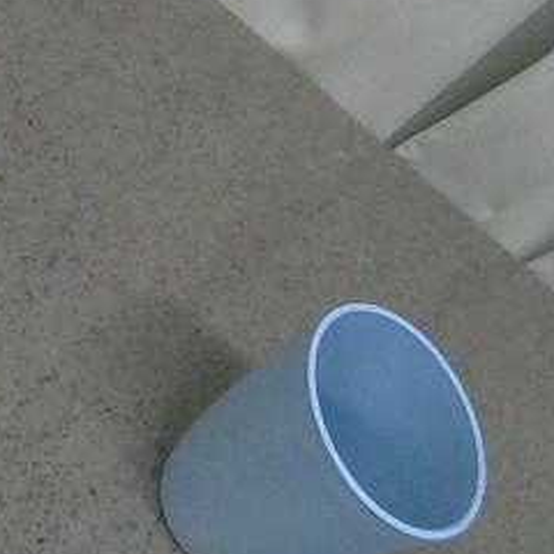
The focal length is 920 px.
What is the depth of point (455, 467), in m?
0.314
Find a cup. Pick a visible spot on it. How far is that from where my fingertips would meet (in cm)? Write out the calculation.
Where the fingertips would meet: at (234, 356), depth ~ 10.2 cm
Cup: at (335, 458), depth ~ 27.4 cm
Forward = object depth - fingertip depth = 27.4 - 10.2 = 17.2 cm
Right of the fingertips ~ 4.5 cm
Down from the fingertips ~ 6.7 cm
Total distance = sqrt(forward**2 + right**2 + down**2) = sqrt(17.2**2 + 4.5**2 + 6.7**2) = 19.0 cm
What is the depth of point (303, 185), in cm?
52.6
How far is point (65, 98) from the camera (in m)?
0.450
